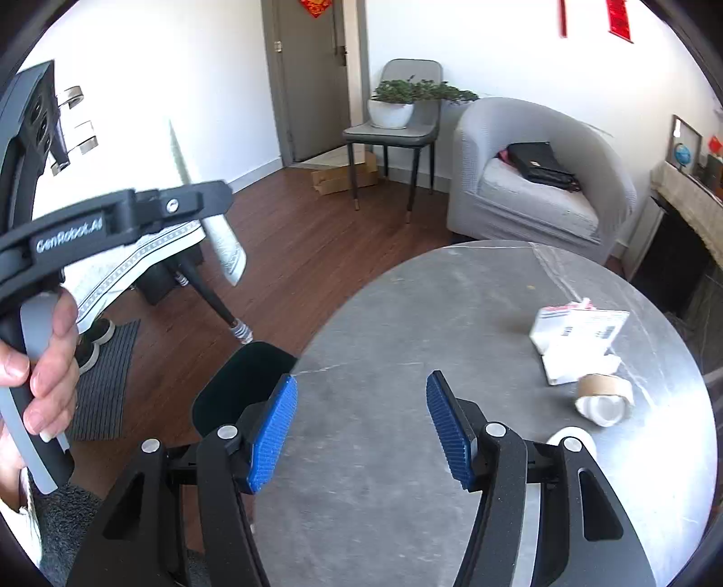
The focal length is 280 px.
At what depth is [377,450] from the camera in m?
0.151

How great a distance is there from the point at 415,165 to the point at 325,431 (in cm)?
121.2

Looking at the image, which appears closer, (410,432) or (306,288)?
(410,432)

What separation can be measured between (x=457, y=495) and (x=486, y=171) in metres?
1.039

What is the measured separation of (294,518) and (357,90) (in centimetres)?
309.1

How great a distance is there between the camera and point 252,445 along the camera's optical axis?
2.79 inches

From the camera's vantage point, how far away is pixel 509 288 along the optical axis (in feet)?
0.789

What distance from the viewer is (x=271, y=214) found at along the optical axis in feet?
4.808

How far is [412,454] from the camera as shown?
148mm

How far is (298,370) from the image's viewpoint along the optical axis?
0.635ft

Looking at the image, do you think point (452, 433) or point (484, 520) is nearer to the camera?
point (484, 520)

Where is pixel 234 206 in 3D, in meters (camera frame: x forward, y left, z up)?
(1.626, 0.837, 0.652)

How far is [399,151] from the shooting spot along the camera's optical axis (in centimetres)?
151.8

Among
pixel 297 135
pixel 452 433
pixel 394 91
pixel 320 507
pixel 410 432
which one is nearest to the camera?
pixel 452 433

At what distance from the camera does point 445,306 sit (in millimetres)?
229

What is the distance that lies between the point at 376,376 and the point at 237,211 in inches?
66.48

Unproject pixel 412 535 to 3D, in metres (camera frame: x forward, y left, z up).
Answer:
(0.112, -0.029, -0.128)

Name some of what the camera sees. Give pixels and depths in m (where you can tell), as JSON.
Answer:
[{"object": "roll", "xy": [603, 397]}, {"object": "wrappers", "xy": [578, 334], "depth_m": 0.161}, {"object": "bin", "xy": [240, 384], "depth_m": 0.517}, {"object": "table", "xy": [406, 315], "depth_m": 0.224}]
